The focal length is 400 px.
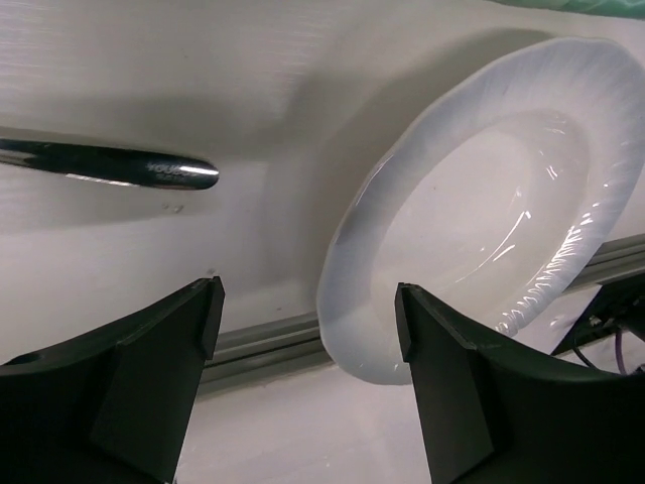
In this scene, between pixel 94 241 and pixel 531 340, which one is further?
pixel 531 340

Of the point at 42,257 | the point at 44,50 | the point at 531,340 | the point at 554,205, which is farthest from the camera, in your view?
the point at 531,340

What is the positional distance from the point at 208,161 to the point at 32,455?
4.55 inches

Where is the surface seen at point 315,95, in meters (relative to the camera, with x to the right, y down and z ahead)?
(-0.003, -0.061, 0.160)

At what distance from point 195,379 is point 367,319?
4.18 inches

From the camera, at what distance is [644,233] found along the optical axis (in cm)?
38.9

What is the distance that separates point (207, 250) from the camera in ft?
0.593

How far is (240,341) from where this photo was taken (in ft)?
0.740

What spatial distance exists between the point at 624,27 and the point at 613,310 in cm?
33.6

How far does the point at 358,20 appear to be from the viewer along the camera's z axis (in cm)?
14.9

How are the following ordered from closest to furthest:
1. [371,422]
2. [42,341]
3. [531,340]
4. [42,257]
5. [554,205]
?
[42,257] < [42,341] < [554,205] < [371,422] < [531,340]

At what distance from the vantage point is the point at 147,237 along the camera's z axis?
164 millimetres

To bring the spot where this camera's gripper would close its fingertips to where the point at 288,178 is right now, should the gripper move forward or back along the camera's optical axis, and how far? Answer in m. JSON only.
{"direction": "forward", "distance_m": 0.028}

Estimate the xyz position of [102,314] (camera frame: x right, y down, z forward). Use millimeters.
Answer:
(-99, 31, 176)

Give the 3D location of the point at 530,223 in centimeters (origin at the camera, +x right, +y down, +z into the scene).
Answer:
(14.2, -1.5, 26.8)

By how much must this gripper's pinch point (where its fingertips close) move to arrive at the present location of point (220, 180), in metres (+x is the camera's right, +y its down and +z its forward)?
(-0.036, -0.043, 0.014)

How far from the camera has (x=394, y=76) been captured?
0.557ft

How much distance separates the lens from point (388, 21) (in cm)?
15.5

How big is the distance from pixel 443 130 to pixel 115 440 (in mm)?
142

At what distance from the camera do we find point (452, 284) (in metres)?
0.278

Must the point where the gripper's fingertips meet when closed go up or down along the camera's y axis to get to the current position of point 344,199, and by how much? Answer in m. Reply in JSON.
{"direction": "up", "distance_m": 0.040}

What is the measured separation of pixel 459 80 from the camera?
0.185 metres

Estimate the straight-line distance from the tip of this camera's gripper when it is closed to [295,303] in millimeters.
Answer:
80

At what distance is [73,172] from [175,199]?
3.7 centimetres

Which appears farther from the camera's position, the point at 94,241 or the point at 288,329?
the point at 288,329

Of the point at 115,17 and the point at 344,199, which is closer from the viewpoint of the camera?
the point at 115,17

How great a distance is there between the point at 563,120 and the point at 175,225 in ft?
0.651
